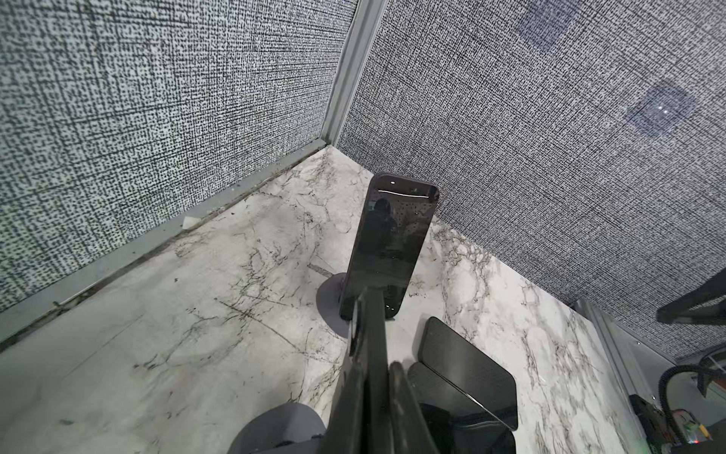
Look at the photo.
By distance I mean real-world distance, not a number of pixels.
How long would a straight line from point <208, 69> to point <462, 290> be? 45.1 centimetres
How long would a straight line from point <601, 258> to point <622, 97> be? 31.4 centimetres
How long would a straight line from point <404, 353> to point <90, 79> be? 37.4 centimetres
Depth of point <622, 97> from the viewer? 42.1 centimetres
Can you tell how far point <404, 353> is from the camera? 31.6 centimetres
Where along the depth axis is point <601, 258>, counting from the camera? 56.3 centimetres
